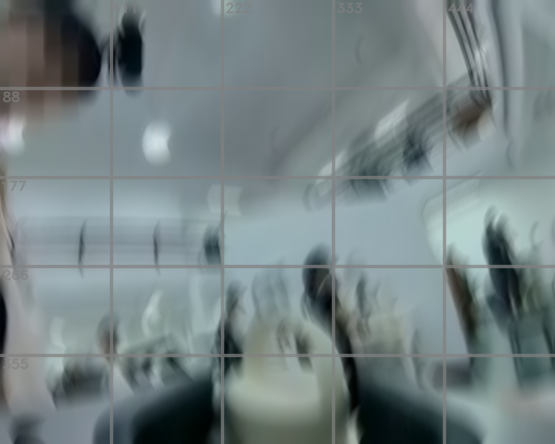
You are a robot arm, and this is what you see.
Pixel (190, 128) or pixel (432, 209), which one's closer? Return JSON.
{"result": "pixel (432, 209)"}
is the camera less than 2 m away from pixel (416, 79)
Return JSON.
{"result": false}
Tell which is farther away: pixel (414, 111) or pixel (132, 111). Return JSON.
{"result": "pixel (414, 111)"}
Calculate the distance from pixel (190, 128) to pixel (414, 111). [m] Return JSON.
{"result_m": 6.83}
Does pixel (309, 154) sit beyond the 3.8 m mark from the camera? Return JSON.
{"result": true}
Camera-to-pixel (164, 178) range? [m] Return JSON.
{"result_m": 6.44}
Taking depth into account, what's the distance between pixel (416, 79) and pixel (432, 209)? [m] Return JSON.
{"result_m": 4.11}
